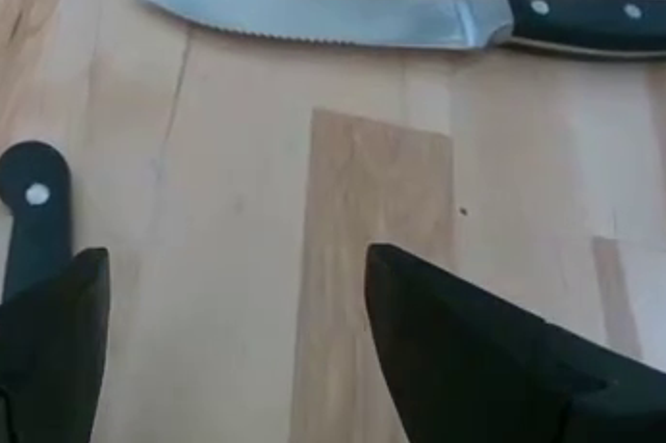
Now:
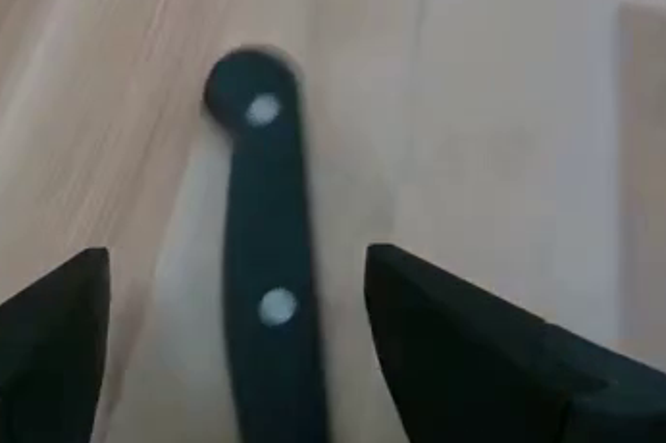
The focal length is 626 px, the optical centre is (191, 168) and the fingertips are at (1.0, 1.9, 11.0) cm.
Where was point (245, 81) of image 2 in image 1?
[26, 168]
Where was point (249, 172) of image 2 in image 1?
[24, 243]
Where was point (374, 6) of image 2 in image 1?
[138, 103]
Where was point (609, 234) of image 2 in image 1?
[291, 279]
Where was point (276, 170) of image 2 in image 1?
[46, 241]
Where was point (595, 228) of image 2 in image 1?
[282, 275]
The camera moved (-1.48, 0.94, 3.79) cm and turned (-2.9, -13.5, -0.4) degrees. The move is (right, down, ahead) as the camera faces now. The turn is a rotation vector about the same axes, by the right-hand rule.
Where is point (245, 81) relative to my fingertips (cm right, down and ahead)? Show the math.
In image 1: (26, 168)
Lens distortion: small
With the camera's turn undone = (26, 168) rotated by (2.9, 13.5, 0.4) degrees = (177, 136)
Shift in x = 177 − 245 = -68 px
Pixels from centre = 177 − 191 = -14 px
Depth = (focal length × move right − pixels from centre × move ahead) / shift = (626 × (-1.48) − (-14) × 3.79) / (-68) = (-926.48 − (-53.06)) / (-68) = -873.42 / (-68) = 12.8 cm
Right of the camera = (x − centre x) × depth / focal length = (245 − 191) × 12.8 / 626 = 1.1 cm
Down from the camera = (y − centre y) × depth / focal length = (81 − 168) × 12.8 / 626 = -1.8 cm
From the fingertips = (right, down, depth) − fingertips = (1.1, -1.8, 12.8) − (1.0, 1.9, 11.0) = (0.1, -3.7, 1.8) cm
Would the fingertips close on that exact spot? no
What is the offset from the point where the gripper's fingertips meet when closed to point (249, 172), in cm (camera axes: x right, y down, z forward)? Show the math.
In image 1: (24, 243)
Lens distortion: small
With the camera's turn undone = (24, 243) rotated by (2.9, 13.5, 0.4) degrees = (175, 208)
Shift in x = 175 − 249 = -74 px
Pixels from centre = 175 − 191 = -16 px
Depth = (focal length × move right − pixels from centre × move ahead) / shift = (626 × (-1.48) − (-16) × 3.79) / (-74) = (-926.48 − (-60.64)) / (-74) = -865.84 / (-74) = 11.7 cm
Right of the camera = (x − centre x) × depth / focal length = (249 − 191) × 11.7 / 626 = 1.1 cm
Down from the camera = (y − centre y) × depth / focal length = (172 − 168) × 11.7 / 626 = 0.1 cm
From the fingertips = (right, down, depth) − fingertips = (1.1, 0.1, 11.7) − (1.0, 1.9, 11.0) = (0.1, -1.8, 0.7) cm
Would the fingertips close on that exact spot? maybe
